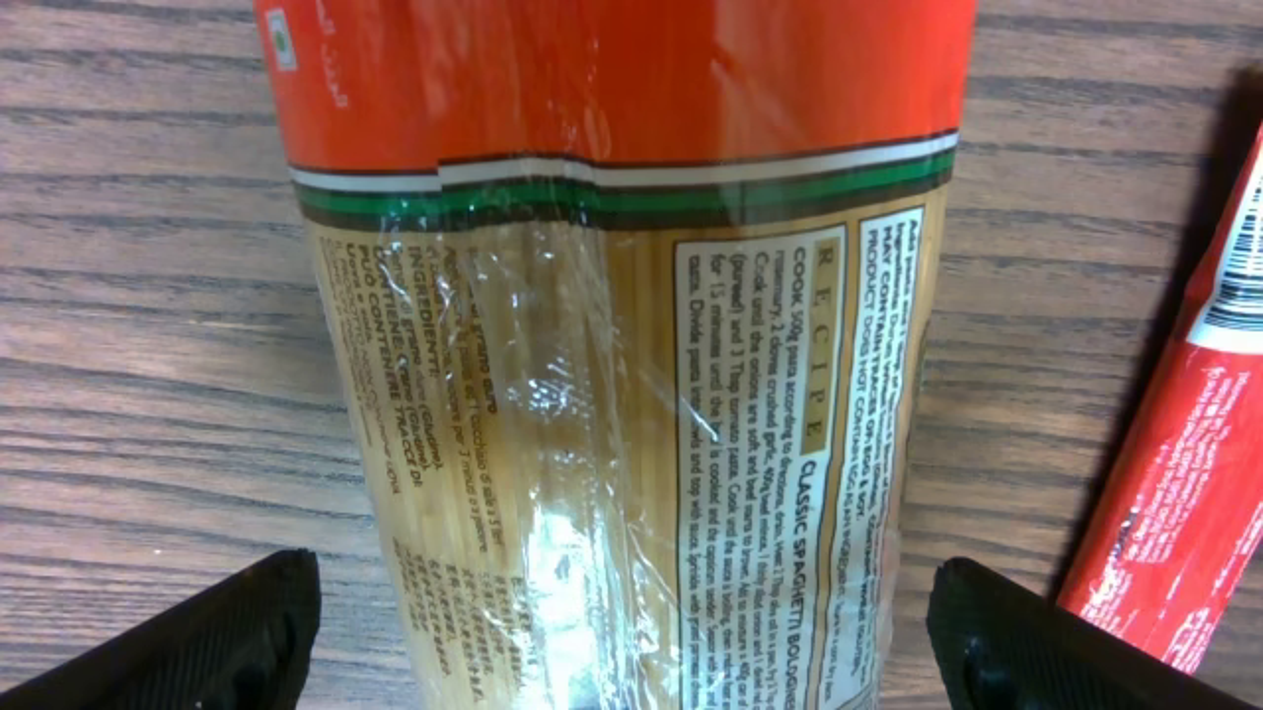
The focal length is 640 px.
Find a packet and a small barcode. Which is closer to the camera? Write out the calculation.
Packet: pixel (620, 184), depth ≈ 6.1 cm
Small barcode: pixel (1230, 322), depth ≈ 10.0 cm
Depths: 6.1 < 10.0
Answer: packet
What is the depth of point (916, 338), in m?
0.08
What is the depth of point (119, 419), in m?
0.11
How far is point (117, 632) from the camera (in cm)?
12.7
